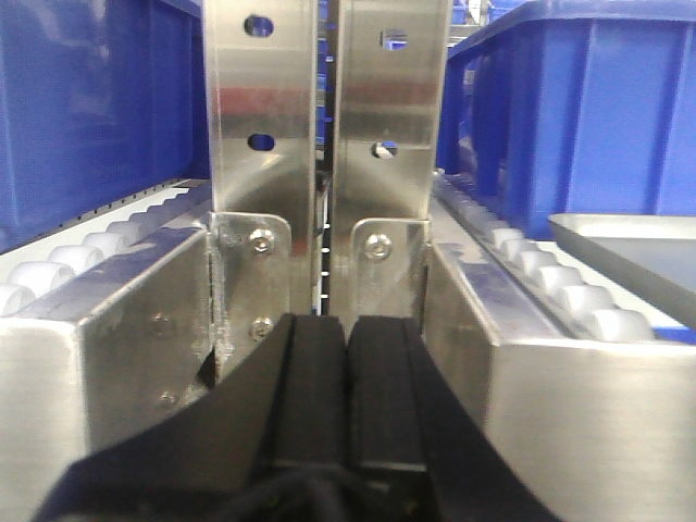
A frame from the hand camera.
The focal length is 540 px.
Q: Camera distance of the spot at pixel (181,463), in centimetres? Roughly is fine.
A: 7
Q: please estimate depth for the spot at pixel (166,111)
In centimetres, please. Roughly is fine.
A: 51
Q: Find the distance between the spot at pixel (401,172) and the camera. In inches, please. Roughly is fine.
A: 10
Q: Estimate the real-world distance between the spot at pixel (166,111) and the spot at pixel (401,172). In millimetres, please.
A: 336
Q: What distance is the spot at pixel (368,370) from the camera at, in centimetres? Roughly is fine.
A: 9
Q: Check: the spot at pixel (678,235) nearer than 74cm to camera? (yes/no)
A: Yes.
